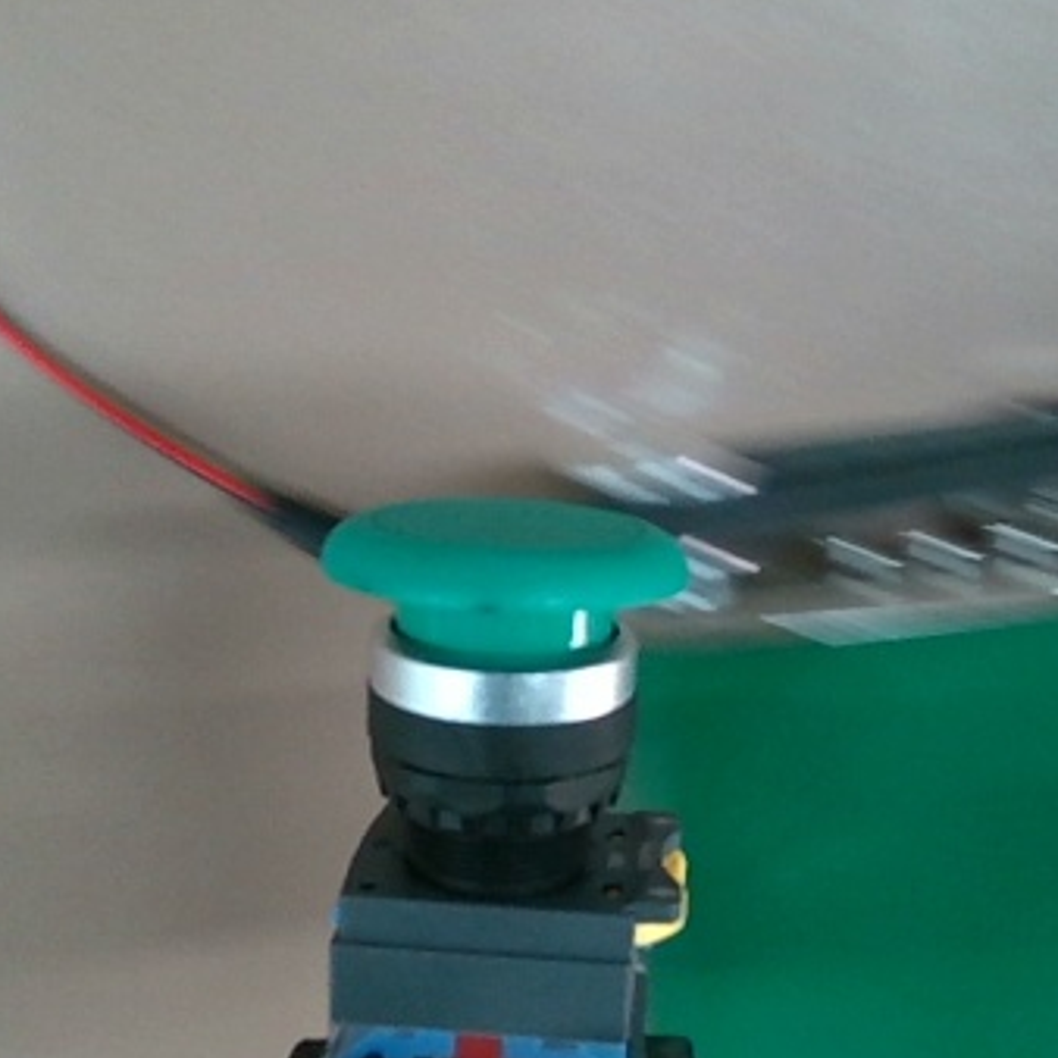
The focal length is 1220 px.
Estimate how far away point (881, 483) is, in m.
0.204
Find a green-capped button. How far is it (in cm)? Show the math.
Position in the image: (502, 586)
Endpoints: (342, 583), (683, 583)
Span in pixels = 683 - 342 = 341 px
Physical span ~ 3.5 cm
Distance = focal length * physical span / span in pixels = 1220 * 3.5 / 341 = 12.5 cm
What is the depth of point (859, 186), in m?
0.241
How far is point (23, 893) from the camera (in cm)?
27.6
